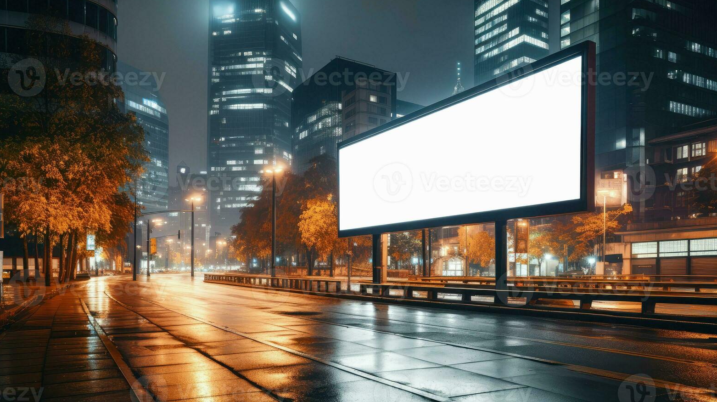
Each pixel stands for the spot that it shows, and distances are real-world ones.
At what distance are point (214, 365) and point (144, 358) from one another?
1.58 metres

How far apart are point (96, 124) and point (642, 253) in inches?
2295

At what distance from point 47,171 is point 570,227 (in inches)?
2295

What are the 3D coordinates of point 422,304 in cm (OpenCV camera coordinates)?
(275, 444, 2337)

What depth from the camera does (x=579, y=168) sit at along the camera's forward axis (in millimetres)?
16379

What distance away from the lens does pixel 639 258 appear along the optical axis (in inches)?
2517

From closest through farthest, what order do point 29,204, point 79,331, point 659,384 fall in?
point 659,384, point 79,331, point 29,204

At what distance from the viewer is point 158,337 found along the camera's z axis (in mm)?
12223

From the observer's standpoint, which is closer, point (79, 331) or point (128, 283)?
point (79, 331)

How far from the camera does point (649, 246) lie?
62.2 metres

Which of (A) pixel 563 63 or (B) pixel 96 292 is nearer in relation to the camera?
(A) pixel 563 63

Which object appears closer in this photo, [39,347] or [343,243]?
[39,347]

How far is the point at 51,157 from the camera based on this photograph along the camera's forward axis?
107ft

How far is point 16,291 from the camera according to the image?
29579 millimetres

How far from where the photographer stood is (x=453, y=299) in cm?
2781

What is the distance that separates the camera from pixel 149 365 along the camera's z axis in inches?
346

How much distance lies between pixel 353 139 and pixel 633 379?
77.4ft

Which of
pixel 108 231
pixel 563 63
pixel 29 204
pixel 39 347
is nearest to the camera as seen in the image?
pixel 39 347

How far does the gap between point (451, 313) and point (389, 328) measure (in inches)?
254

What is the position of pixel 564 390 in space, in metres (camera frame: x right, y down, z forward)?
(2.56, 2.35, 6.76)

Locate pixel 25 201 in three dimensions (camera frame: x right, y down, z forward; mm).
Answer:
(-19157, 25, 31667)

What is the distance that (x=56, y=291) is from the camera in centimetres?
3319

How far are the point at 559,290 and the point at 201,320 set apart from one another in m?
14.2
